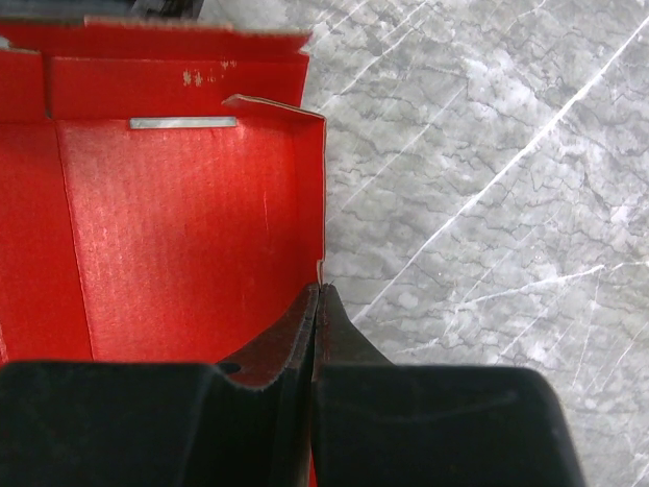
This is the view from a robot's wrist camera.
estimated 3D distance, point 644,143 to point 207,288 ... 23.1 cm
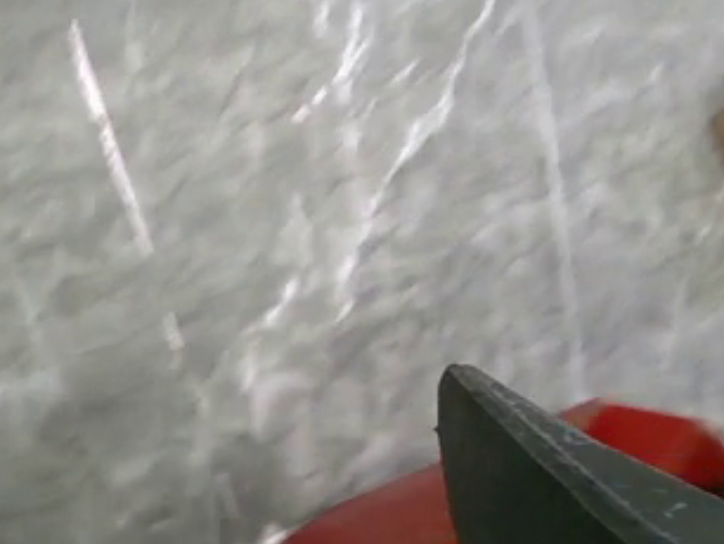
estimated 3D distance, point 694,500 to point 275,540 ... 15.2 cm
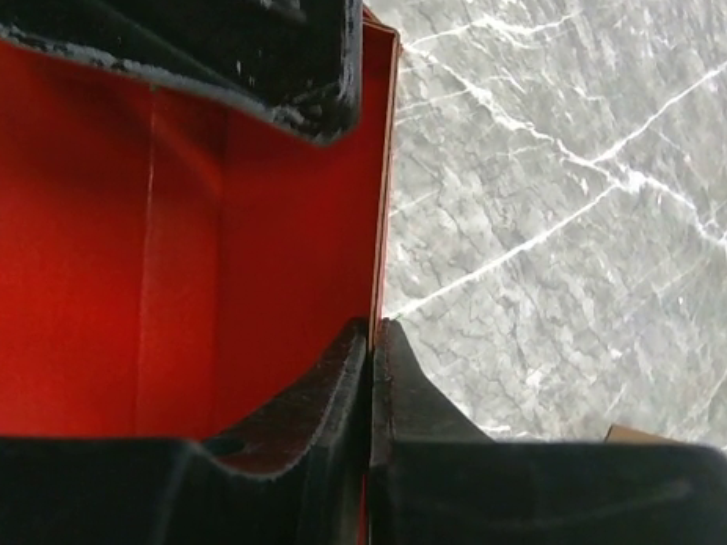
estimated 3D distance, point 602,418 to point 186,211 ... 27.8 cm
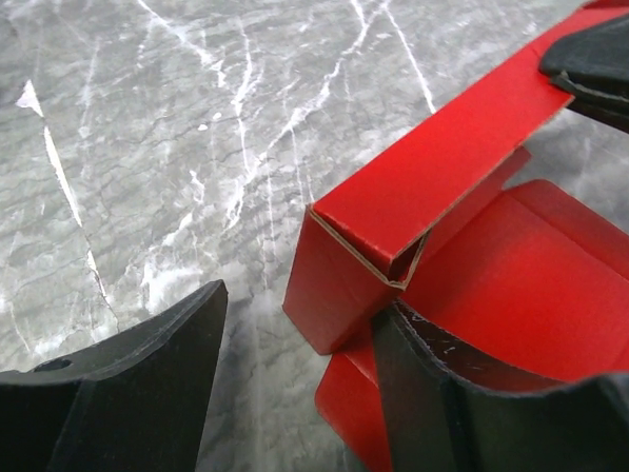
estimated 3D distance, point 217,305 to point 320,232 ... 5.8 cm
